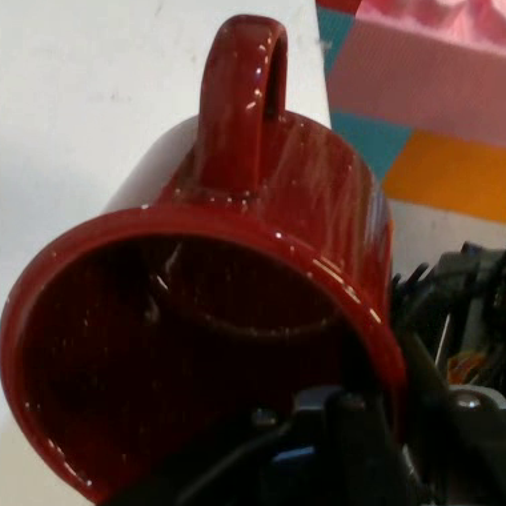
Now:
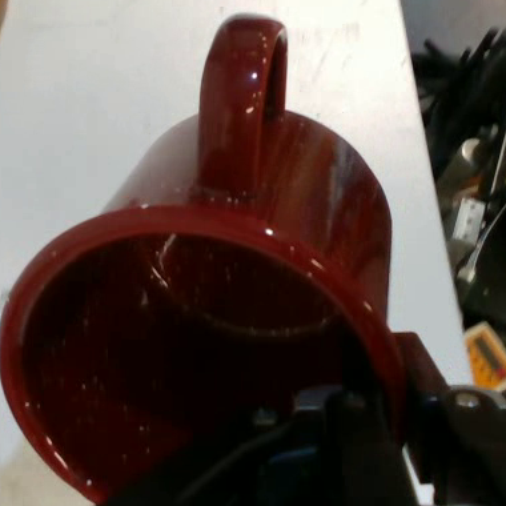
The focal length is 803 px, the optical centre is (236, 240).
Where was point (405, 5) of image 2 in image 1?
hidden
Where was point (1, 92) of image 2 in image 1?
out of view
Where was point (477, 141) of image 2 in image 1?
hidden
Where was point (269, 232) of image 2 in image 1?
moved
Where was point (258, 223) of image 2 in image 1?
moved
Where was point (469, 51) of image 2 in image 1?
[400, 280]
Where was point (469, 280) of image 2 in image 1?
out of view
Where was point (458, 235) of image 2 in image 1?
hidden
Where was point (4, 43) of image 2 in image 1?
out of view
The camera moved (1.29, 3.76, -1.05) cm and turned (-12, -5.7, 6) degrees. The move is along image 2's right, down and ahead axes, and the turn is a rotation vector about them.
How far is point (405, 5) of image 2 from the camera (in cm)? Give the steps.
Same point in image 1: hidden, so can't triangulate
Depth ≈ 113.9 cm
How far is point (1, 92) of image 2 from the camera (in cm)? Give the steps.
Same point in image 1: out of view, so can't triangulate
Depth ≈ 37.2 cm
